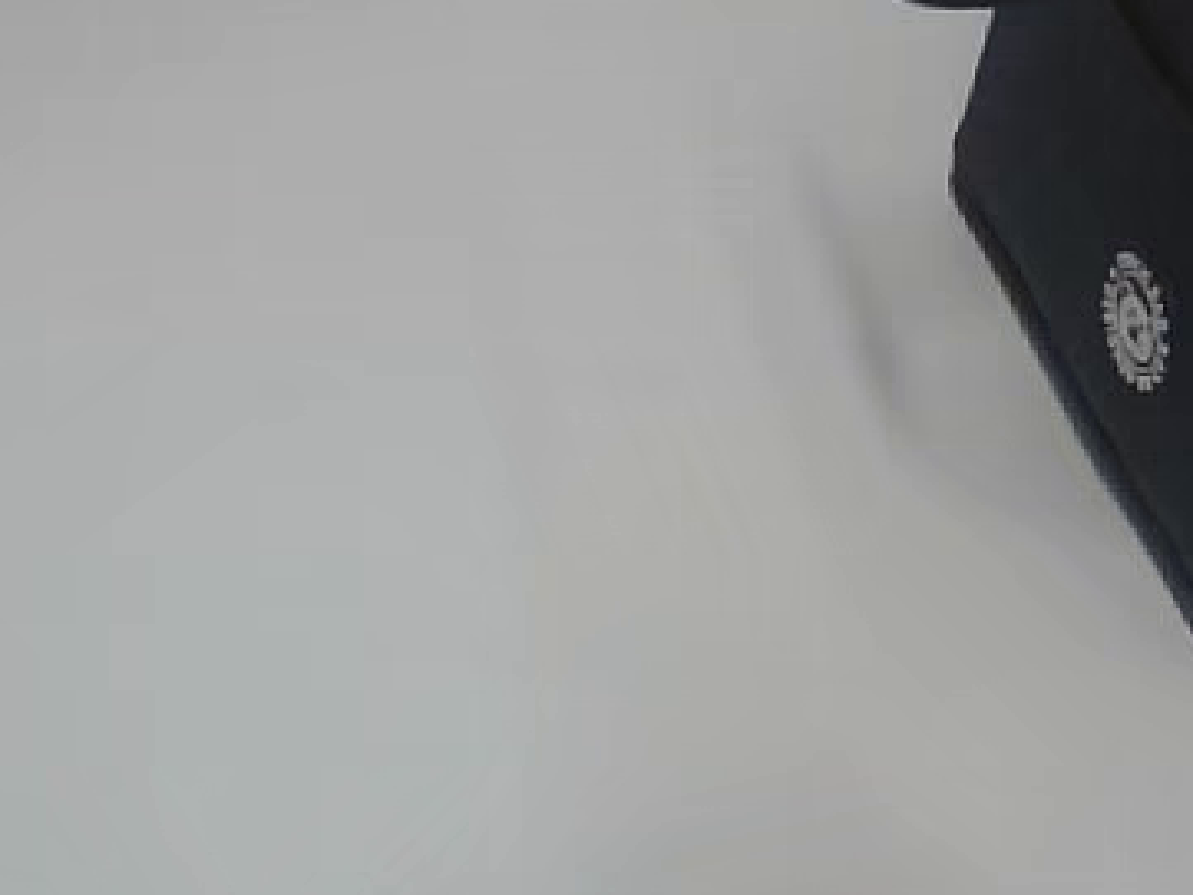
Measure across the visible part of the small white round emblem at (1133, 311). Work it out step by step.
True span ≈ 3.6 cm
Endpoints: (1128, 251), (1142, 393)
Span in pixels = √((1142 - 1128)² + (393 - 251)²) = 143 px
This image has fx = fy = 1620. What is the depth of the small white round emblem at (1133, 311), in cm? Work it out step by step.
Depth = focal length · true span / span in pixels = 1620 · 3.6 / 143 = 40.8 cm
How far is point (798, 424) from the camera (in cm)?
48.0
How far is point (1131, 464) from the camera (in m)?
0.444
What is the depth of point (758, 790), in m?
0.403
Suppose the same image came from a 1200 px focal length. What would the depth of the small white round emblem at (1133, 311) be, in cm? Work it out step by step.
Depth = focal length · true span / span in pixels = 1200 · 3.6 / 143 = 30.2 cm
